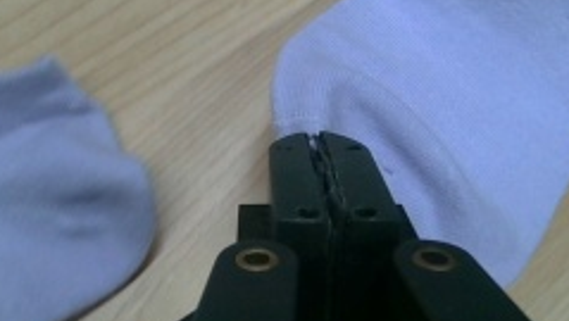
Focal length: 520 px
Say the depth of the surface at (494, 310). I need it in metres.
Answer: 0.063 metres
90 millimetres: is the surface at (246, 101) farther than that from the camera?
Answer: yes
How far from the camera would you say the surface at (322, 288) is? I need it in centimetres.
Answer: 8.1 centimetres
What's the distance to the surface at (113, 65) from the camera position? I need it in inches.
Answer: 6.1 inches
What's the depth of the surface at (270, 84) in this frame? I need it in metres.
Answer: 0.160 metres
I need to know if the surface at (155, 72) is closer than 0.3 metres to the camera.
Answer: yes
